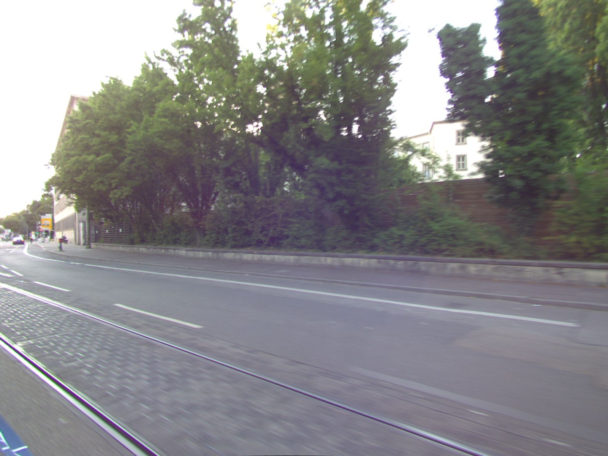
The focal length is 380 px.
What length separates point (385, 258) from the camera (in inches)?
507

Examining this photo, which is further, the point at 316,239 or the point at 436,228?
the point at 316,239

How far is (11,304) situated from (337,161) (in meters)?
10.4

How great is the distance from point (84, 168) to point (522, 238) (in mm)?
27845

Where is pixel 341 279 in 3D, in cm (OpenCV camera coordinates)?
(118, 156, 1197)

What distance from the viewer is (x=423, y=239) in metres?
12.6

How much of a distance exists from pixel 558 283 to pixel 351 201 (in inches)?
301

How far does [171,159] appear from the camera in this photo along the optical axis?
20.8 meters

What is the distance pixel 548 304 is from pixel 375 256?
20.1ft

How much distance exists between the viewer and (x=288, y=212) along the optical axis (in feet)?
56.8

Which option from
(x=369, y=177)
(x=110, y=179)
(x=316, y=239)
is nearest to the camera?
(x=369, y=177)

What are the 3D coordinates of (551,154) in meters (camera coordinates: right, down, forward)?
(6.67, -1.92, 10.50)

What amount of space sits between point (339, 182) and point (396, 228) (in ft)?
8.78

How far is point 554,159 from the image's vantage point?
11.1 metres

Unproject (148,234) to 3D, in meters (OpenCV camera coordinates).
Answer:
(-12.58, 0.52, 30.12)

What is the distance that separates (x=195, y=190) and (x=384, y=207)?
12557 mm

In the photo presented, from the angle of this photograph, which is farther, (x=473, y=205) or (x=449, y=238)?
(x=473, y=205)

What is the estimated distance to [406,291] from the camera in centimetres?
984

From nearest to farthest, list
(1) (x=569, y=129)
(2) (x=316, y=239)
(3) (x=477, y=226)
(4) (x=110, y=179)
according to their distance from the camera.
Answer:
(1) (x=569, y=129)
(3) (x=477, y=226)
(2) (x=316, y=239)
(4) (x=110, y=179)

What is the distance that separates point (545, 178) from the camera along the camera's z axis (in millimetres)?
10634

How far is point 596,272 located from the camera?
9.19 metres

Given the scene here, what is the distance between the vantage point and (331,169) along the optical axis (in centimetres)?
1306

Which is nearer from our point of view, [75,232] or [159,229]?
[159,229]
